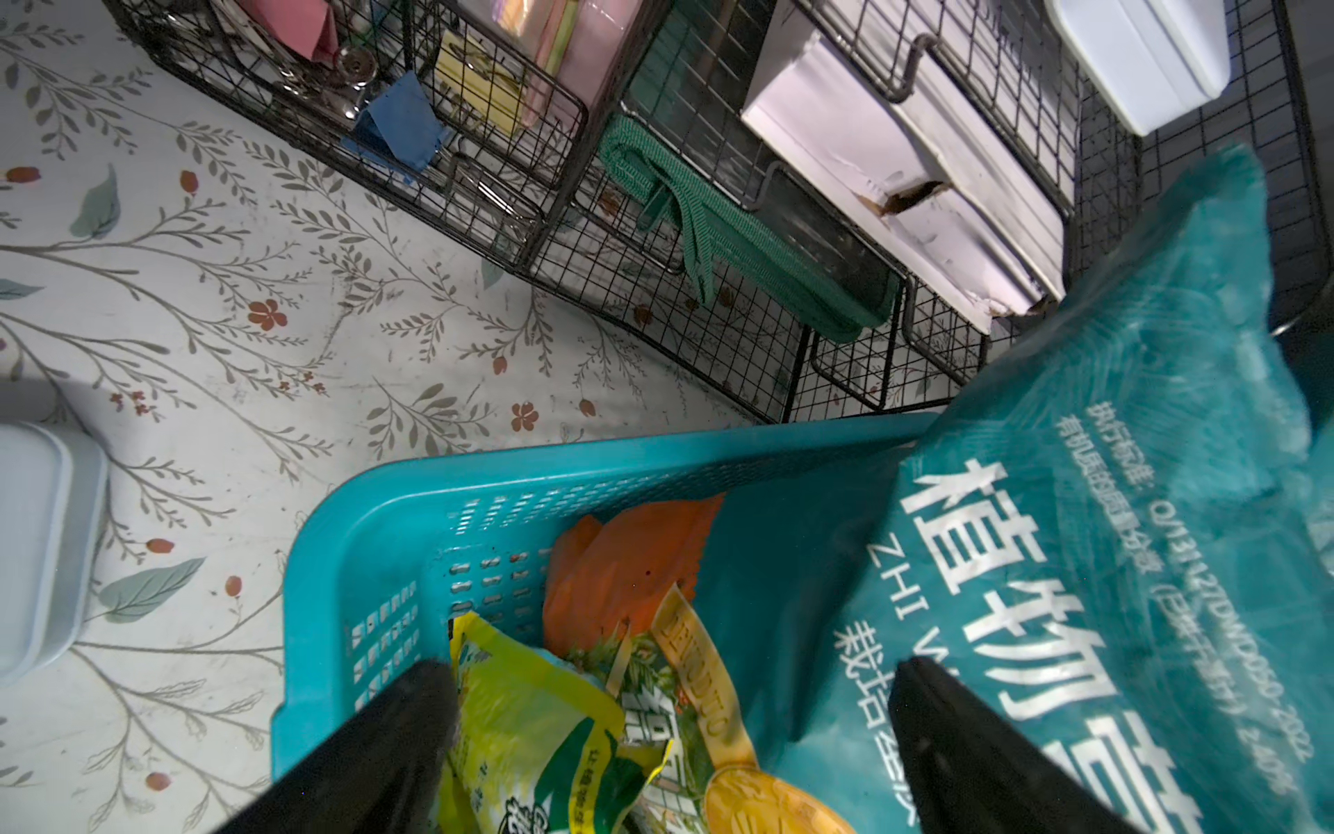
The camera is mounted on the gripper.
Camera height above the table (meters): 0.281
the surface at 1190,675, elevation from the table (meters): 0.240
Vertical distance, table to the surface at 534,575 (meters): 0.000
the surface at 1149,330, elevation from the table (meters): 0.243
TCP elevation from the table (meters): 0.192
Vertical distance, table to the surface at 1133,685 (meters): 0.230
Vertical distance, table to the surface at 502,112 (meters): 0.021
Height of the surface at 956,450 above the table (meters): 0.204
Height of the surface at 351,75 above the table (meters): 0.021
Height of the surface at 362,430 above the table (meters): 0.000
